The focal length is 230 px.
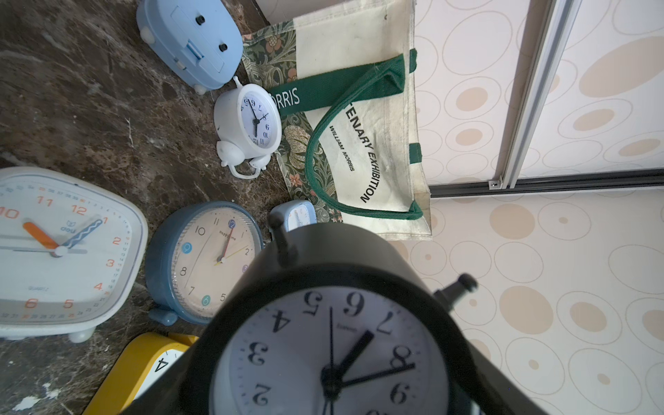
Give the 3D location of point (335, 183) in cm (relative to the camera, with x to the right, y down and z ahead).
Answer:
(1.0, -3.7, 38.7)

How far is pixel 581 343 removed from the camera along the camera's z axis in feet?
1.685

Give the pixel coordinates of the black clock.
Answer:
(324,359)

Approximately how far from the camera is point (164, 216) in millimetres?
240

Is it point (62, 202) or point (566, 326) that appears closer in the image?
point (62, 202)

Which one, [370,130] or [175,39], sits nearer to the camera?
[175,39]

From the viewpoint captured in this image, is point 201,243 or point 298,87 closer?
point 201,243

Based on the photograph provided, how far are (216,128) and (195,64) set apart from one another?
7.2cm

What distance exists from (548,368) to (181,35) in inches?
33.76

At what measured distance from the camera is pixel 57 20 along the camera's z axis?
17.7cm

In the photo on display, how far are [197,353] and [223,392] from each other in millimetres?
14

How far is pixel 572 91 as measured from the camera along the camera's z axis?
444 mm

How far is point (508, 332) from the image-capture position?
574 millimetres

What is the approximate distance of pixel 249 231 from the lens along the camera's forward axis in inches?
11.92

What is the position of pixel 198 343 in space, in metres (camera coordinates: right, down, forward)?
(-0.037, 0.036, 0.066)

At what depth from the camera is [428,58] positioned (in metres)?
0.443

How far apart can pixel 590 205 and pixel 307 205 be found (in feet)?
2.472

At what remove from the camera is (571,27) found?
0.334m
